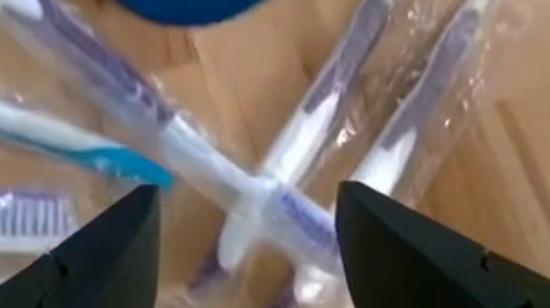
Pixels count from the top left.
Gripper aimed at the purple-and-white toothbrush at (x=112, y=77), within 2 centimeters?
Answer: No.
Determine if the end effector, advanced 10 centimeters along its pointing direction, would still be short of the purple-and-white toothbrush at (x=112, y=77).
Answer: No.
